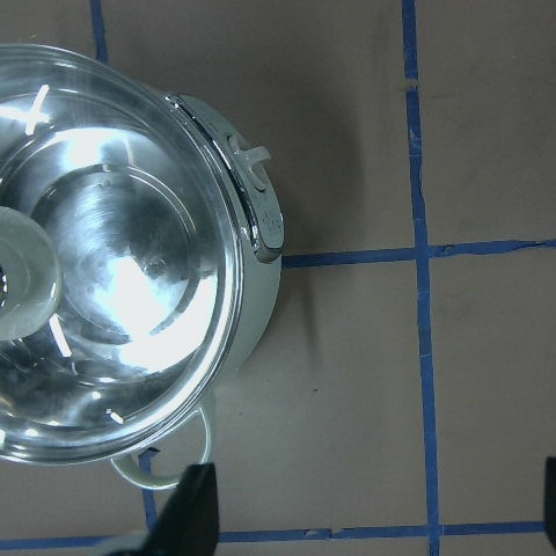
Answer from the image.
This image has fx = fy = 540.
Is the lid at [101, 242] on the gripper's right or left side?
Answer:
left
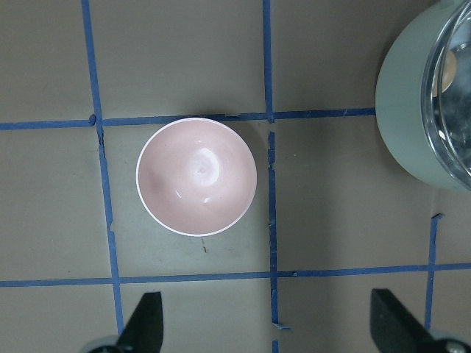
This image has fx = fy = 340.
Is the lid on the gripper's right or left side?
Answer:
right
